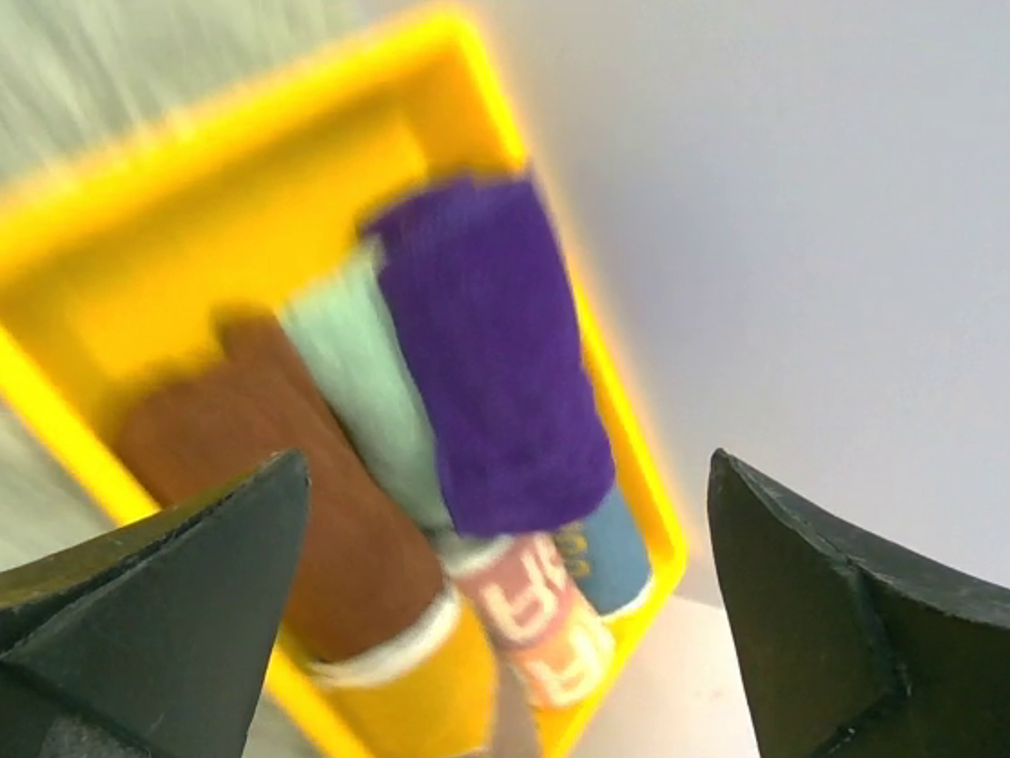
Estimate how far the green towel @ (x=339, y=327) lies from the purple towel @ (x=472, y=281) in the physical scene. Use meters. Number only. 0.062
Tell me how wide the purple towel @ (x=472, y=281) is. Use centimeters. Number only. 7.2
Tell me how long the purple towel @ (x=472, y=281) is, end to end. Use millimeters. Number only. 156
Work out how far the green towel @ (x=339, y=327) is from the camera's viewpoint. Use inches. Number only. 11.8
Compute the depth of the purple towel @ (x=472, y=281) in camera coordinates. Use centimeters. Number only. 28.4
